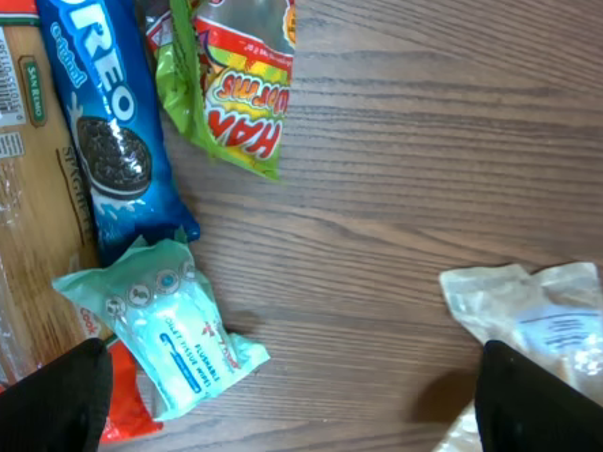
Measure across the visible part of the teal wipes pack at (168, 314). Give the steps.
True size ≈ 5.5 cm
Endpoints: (127, 346), (209, 283)
Apparent size = √((209 - 127)² + (346 - 283)²) = 103 px
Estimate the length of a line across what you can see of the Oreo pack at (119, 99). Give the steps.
True size ≈ 4.7 cm
Endpoints: (66, 113), (154, 91)
Apparent size = √((154 - 66)² + (113 - 91)²) = 91 px
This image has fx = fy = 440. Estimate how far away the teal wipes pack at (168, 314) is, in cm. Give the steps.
Depth = focal length · true size / apparent size = 440 · 5.5 / 103 = 23.5 cm
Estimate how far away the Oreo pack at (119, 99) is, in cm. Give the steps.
Depth = focal length · true size / apparent size = 440 · 4.7 / 91 = 22.7 cm
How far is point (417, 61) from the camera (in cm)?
29.5
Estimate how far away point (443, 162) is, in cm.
31.6
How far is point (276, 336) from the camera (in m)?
0.32
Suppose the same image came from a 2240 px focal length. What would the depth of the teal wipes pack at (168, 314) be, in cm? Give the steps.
Depth = focal length · true size / apparent size = 2240 · 5.5 / 103 = 119.6 cm
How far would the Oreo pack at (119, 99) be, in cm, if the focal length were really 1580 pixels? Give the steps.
Depth = focal length · true size / apparent size = 1580 · 4.7 / 91 = 81.6 cm
